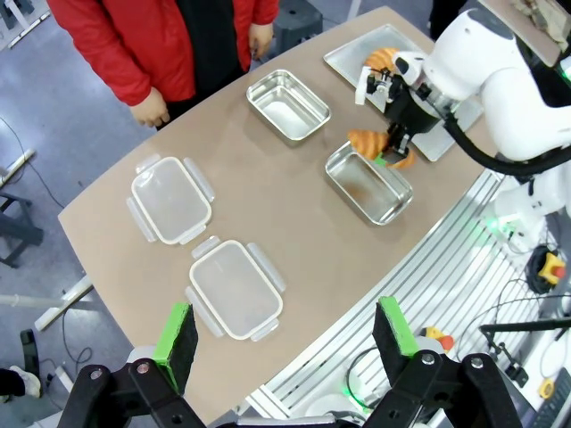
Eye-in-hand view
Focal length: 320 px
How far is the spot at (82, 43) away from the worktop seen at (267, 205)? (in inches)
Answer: 21.1
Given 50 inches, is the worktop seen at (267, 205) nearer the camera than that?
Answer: yes
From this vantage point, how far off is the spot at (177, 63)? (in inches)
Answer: 27.1
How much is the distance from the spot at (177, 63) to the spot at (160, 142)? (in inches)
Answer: 7.7
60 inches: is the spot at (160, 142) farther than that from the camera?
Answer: no
